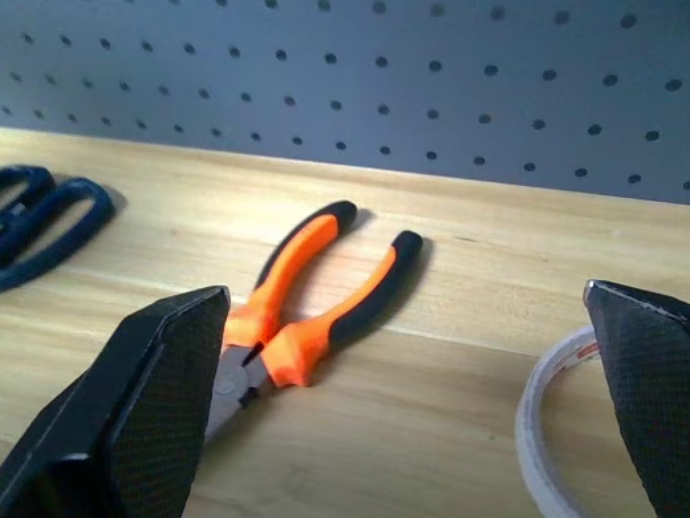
**Question:** Which is the more faraway one, the pliers at column 296, row 351 or pixel column 53, row 242?
**Answer:** pixel column 53, row 242

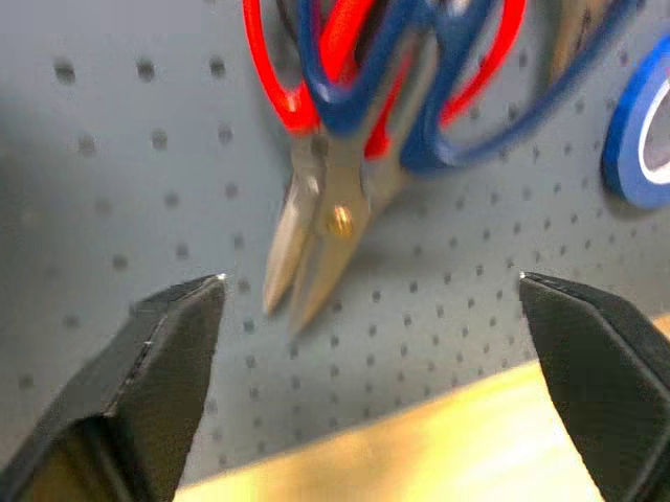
**Question:** Which is the more faraway one, pixel column 202, row 338 or pixel column 74, row 190?
**Answer:** pixel column 74, row 190

